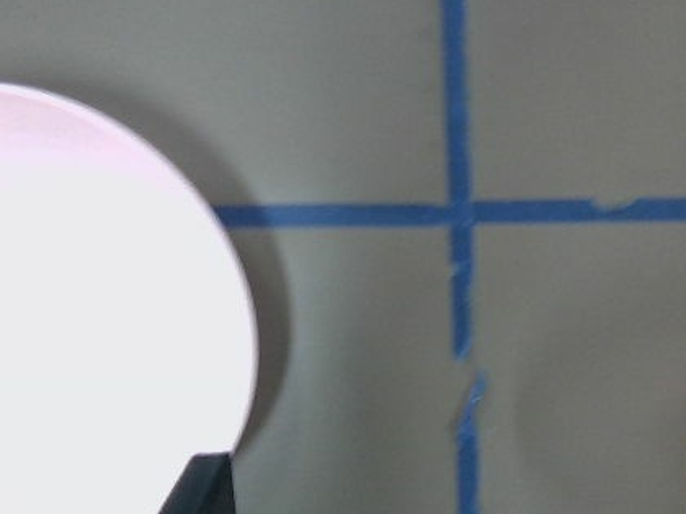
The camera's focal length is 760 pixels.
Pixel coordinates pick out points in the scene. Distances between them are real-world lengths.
dist pixel (x=312, y=356) to pixel (x=335, y=358) ... 1.0 centimetres
pixel (x=267, y=22) camera depth ... 31.1 centimetres
pixel (x=659, y=470) camera range ... 31.4 centimetres
pixel (x=335, y=358) depth ... 32.4 centimetres
